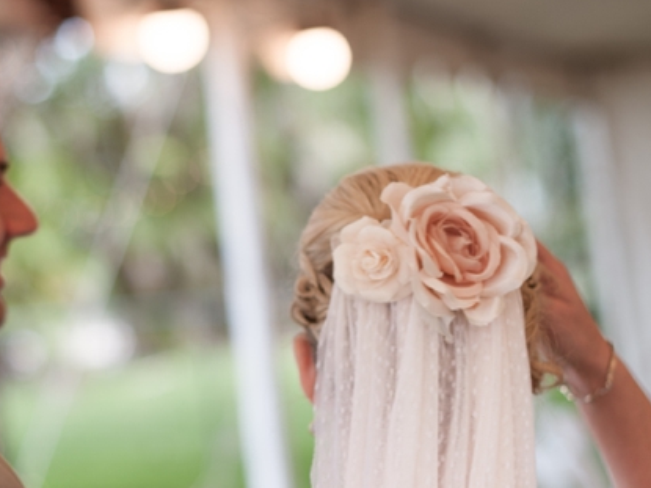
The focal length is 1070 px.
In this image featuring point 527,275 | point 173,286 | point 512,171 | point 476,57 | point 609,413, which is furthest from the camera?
point 173,286

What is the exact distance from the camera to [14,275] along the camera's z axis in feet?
48.1

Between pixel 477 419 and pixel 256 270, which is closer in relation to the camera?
pixel 477 419

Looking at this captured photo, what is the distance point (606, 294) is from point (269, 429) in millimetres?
4958

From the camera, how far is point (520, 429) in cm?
142

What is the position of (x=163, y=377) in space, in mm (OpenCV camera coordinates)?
(-2755, 2274, 18046)

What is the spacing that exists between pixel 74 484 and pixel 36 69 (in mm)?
5276

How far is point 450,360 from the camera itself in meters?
1.45

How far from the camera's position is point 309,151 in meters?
18.7

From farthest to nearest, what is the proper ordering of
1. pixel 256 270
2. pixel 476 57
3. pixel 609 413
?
1. pixel 476 57
2. pixel 256 270
3. pixel 609 413

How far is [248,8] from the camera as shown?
16.6ft

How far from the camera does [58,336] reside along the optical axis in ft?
47.8

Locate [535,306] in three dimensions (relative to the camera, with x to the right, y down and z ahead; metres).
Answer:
(0.29, 0.09, 1.49)

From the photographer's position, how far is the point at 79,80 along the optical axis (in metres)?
14.1

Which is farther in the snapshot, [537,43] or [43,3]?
[537,43]

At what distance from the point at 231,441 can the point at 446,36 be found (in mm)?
7056

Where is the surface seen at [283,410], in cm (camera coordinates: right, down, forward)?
(-20, 77, 492)

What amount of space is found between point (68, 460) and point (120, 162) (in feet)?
13.6

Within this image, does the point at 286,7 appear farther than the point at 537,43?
No

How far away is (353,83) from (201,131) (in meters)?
2.97

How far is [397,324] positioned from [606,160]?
7924 mm

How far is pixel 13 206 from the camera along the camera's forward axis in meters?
1.75

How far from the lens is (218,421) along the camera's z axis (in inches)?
581
